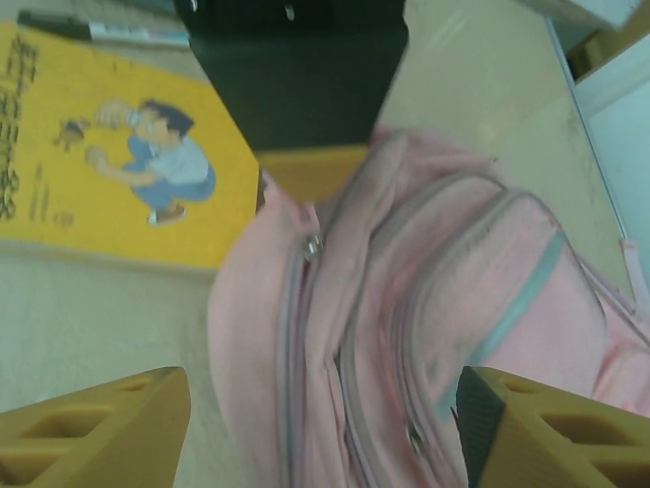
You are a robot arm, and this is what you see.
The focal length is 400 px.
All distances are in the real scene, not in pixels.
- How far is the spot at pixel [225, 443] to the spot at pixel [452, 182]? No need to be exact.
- 213 millimeters
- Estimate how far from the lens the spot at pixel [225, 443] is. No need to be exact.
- 229 millimeters
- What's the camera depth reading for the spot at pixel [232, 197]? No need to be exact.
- 263 millimeters
